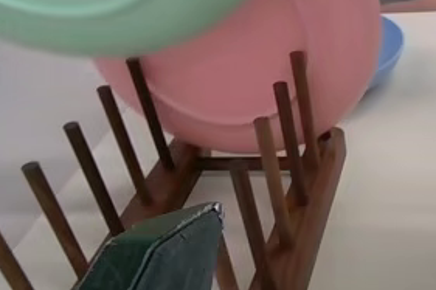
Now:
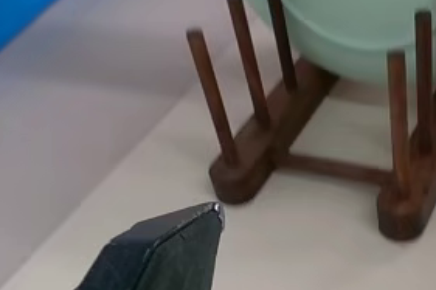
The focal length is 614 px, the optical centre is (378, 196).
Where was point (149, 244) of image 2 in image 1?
on the gripper
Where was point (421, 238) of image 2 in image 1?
out of view
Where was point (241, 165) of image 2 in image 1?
out of view
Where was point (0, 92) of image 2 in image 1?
out of view
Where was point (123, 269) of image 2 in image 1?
on the gripper
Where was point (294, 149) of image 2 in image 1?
out of view
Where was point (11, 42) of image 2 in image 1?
out of view
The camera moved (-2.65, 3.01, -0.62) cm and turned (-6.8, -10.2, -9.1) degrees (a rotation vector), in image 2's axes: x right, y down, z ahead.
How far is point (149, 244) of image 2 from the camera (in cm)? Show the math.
Match in image 1: it moves with the camera, so can't triangulate
Estimated depth ≈ 7.7 cm
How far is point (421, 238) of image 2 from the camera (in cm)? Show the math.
Match in image 1: out of view, so can't triangulate
Estimated depth ≈ 28.4 cm
